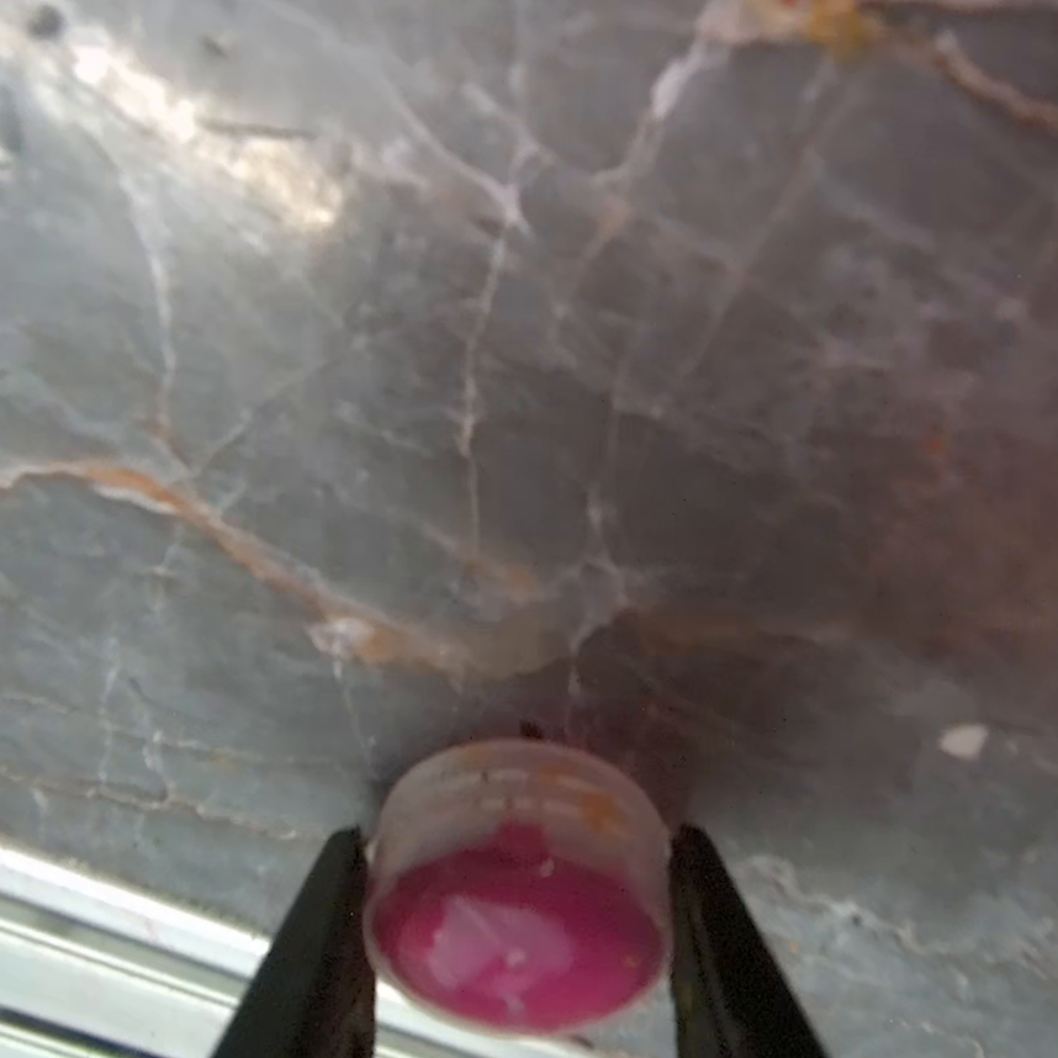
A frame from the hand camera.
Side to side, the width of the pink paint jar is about 3.1 centimetres.
